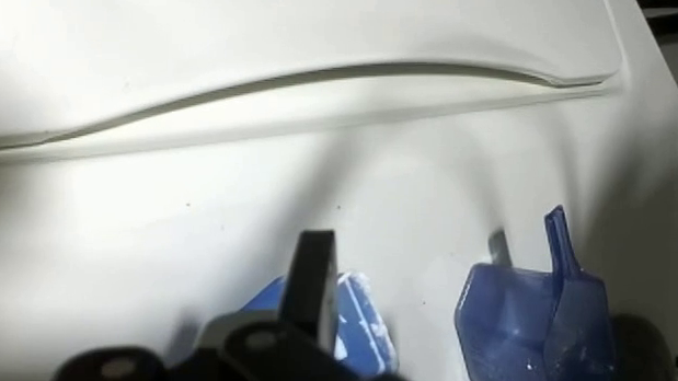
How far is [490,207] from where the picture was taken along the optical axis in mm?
468

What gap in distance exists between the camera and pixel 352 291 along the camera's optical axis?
1.115 ft

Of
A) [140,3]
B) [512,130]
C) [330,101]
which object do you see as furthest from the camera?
[512,130]

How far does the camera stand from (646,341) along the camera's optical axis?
609 mm

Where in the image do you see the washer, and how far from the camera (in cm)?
(158, 220), 32.2 cm

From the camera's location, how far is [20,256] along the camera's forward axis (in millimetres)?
289

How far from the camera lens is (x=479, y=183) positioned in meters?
0.461

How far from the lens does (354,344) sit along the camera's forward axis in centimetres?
34.9

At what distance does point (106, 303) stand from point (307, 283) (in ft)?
0.643

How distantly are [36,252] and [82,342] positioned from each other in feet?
0.126

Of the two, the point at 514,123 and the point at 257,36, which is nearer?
the point at 257,36

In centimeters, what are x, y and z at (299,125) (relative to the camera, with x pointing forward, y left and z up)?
(36.9, 1.8, 3.0)

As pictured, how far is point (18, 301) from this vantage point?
0.950ft

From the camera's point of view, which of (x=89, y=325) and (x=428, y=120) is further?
(x=428, y=120)

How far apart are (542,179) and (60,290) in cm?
31.4

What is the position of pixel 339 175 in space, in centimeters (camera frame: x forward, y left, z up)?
(38.3, -0.1, 0.7)

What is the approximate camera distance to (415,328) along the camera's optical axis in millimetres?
433

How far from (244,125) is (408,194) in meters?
0.106
